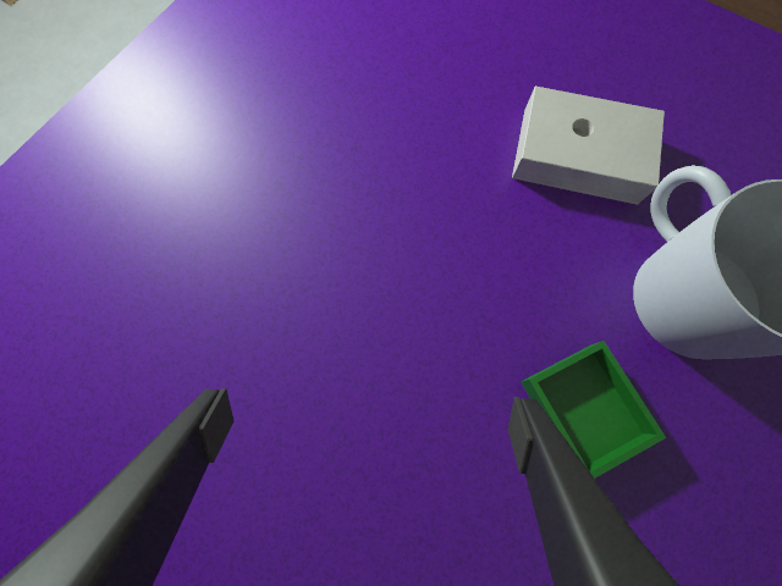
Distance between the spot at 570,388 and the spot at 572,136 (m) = 0.190 metres
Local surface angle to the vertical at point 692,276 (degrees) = 2 deg
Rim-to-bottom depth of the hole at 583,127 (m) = 0.012 metres
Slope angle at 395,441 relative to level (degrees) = 0 deg
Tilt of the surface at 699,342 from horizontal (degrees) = 86 deg
